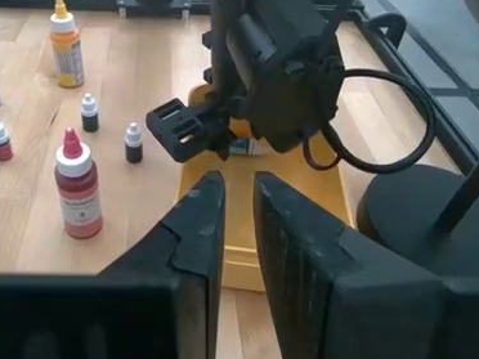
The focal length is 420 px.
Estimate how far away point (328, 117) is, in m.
0.276
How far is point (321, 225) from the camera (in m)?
0.074
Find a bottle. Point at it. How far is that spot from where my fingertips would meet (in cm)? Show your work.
Where the fingertips would meet: at (233, 199), depth ≈ 10.9 cm
Bottle: at (75, 167), depth ≈ 32.5 cm
Ahead = object depth - fingertip depth = 32.5 - 10.9 = 21.6 cm
Right of the fingertips ≈ -10.2 cm
Down from the fingertips ≈ 1.2 cm
Distance = sqrt(ahead^2 + right^2 + down^2) = sqrt(21.6^2 + (-10.2)^2 + 1.2^2) = 23.9 cm
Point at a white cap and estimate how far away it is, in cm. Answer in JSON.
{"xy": [89, 103], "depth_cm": 47.9}
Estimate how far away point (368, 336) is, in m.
0.048
